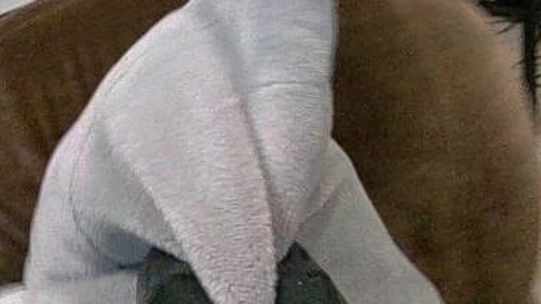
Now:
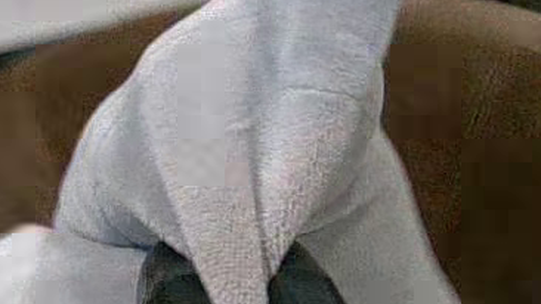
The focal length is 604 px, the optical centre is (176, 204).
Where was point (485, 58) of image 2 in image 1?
out of view
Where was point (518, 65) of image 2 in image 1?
out of view
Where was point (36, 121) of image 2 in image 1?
out of view
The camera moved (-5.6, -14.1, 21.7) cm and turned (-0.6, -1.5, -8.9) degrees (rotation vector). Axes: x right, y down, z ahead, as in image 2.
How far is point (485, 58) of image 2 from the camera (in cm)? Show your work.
Match in image 1: out of view, so can't triangulate
Depth: about 51.9 cm
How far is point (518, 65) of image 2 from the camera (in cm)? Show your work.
Match in image 1: out of view, so can't triangulate
Depth: about 50.4 cm
